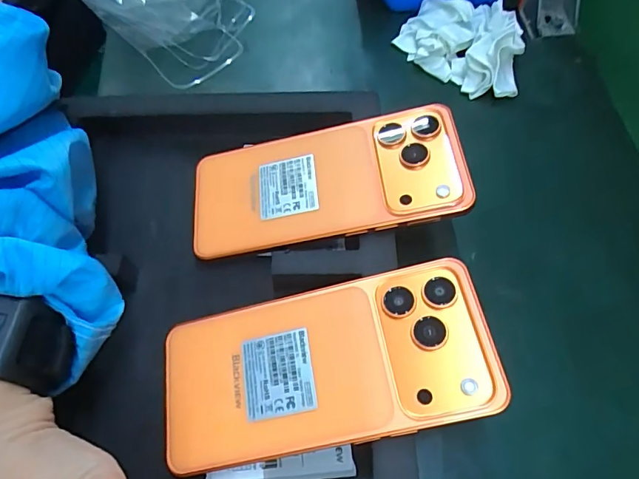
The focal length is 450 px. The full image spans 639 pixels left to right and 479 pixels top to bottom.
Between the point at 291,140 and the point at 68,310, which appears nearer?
the point at 68,310

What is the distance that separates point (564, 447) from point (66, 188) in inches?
11.22

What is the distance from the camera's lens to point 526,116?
0.33 m

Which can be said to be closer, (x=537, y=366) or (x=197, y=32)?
(x=537, y=366)

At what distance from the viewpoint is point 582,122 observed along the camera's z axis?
13.18 inches

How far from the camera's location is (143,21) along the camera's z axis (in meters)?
0.38

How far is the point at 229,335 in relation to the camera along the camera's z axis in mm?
240

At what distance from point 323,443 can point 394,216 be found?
0.396ft

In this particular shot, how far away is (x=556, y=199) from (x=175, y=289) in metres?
0.25

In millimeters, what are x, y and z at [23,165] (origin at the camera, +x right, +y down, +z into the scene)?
(-134, -34, 204)

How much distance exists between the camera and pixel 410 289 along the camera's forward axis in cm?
22.7

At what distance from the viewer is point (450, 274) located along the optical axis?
226 millimetres

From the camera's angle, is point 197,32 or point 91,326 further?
point 197,32

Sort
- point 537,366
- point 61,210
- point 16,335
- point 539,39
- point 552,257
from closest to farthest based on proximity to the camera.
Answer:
point 16,335
point 61,210
point 537,366
point 552,257
point 539,39

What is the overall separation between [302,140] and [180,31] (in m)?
0.19

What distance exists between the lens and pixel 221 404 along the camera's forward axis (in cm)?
22.3

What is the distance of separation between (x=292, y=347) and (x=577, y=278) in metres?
0.17

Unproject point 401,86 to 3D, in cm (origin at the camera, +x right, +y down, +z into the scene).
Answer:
(6.5, -12.1, 35.7)

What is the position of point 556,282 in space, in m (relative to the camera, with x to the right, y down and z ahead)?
(0.141, 0.025, 0.268)

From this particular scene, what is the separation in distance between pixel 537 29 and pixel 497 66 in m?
0.07

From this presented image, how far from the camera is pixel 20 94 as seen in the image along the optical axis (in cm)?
21.8

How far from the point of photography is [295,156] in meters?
0.28

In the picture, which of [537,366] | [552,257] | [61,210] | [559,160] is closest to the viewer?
[61,210]
